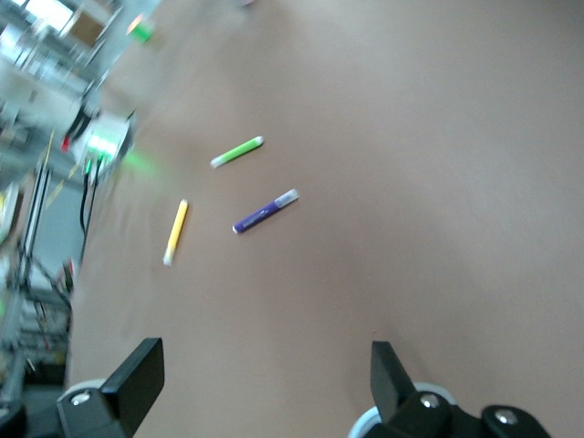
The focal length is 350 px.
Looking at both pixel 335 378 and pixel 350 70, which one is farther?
pixel 350 70

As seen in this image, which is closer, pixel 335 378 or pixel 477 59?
pixel 335 378

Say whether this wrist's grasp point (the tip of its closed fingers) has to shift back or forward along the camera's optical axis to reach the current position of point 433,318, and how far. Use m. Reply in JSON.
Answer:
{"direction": "forward", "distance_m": 0.189}

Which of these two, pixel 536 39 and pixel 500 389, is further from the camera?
pixel 536 39

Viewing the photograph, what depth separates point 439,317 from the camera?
350mm

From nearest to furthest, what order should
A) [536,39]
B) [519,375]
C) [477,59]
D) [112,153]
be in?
[519,375] → [536,39] → [477,59] → [112,153]

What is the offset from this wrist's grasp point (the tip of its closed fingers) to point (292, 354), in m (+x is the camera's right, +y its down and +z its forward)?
(0.009, 0.109, 0.279)

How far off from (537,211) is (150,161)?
2.879 ft

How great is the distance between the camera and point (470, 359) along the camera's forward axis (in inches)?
12.61

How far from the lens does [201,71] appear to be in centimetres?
93.8

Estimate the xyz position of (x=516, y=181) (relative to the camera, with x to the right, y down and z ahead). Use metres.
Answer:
(0.221, -0.039, 0.349)

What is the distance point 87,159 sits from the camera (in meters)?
1.09

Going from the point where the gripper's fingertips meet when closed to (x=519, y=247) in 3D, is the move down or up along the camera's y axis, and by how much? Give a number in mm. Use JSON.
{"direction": "up", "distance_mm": 34}

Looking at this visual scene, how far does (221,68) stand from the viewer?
86.4 cm

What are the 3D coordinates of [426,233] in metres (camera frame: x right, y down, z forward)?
(0.146, 0.014, 0.389)

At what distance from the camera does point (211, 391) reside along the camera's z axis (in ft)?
1.67

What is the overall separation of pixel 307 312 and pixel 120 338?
47.3 centimetres

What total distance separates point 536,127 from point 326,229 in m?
0.26

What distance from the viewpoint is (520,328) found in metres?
0.30

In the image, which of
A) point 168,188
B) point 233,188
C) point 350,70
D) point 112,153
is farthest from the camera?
point 112,153

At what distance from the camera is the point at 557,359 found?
0.926 ft

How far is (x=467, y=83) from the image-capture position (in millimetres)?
422

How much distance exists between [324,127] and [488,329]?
36.3cm

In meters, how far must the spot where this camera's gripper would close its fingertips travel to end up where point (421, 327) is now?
0.24

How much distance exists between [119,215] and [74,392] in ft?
3.02

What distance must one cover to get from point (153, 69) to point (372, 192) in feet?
3.48

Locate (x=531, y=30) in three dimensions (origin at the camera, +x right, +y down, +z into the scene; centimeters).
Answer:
(26.7, -21.4, 39.4)
